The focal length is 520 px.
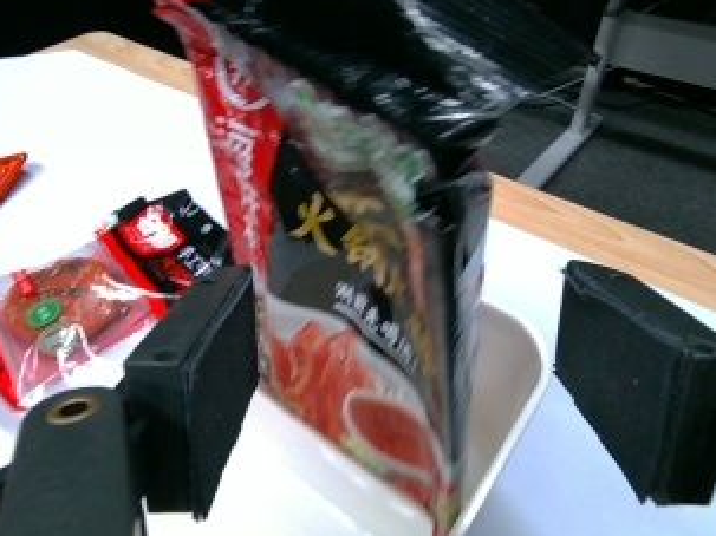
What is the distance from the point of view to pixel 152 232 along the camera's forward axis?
1.125ft

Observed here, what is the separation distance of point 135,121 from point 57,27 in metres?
1.002

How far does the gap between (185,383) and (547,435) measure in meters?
0.230

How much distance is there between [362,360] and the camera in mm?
154

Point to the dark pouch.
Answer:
[374, 249]

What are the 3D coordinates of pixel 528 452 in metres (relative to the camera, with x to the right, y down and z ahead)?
(0.083, 0.090, 0.249)

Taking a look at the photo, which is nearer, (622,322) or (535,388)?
(622,322)

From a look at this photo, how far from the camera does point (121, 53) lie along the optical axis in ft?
1.957

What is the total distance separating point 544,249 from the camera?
33.6 centimetres

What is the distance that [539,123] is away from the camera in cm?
169.0

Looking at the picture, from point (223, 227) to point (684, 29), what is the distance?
1487 millimetres

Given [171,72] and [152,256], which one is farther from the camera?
[171,72]

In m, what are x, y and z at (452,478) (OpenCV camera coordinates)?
(0.025, 0.056, 0.138)

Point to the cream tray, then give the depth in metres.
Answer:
[509,371], 0.187 metres

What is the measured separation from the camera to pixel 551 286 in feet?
1.024

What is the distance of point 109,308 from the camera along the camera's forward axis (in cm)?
29.1

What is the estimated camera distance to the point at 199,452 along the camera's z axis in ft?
0.230

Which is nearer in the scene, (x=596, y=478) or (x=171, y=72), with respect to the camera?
(x=596, y=478)

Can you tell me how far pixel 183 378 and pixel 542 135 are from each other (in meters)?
1.742
